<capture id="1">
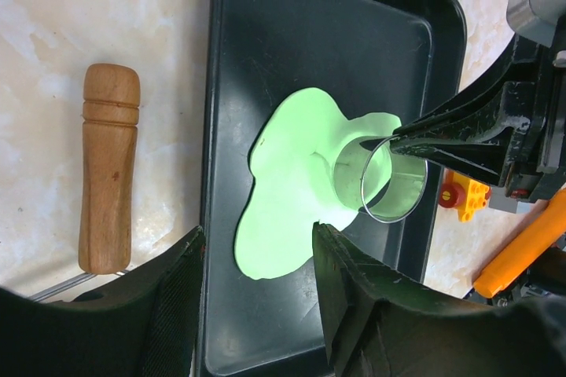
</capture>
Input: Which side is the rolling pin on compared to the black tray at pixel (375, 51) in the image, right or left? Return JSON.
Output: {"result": "left"}
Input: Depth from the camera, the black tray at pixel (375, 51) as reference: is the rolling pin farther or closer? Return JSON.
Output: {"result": "closer"}
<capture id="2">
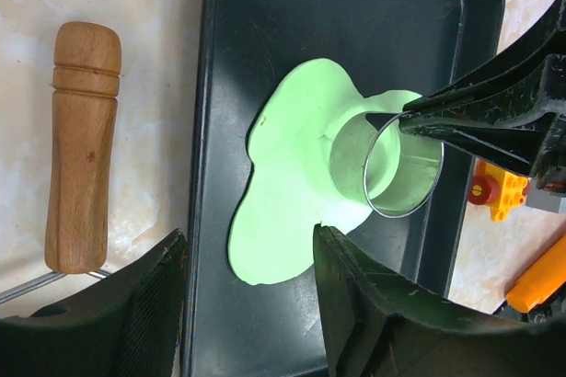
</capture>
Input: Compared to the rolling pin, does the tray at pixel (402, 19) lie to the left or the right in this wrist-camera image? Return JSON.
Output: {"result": "right"}
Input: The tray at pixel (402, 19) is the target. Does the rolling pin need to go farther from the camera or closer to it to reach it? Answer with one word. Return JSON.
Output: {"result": "farther"}
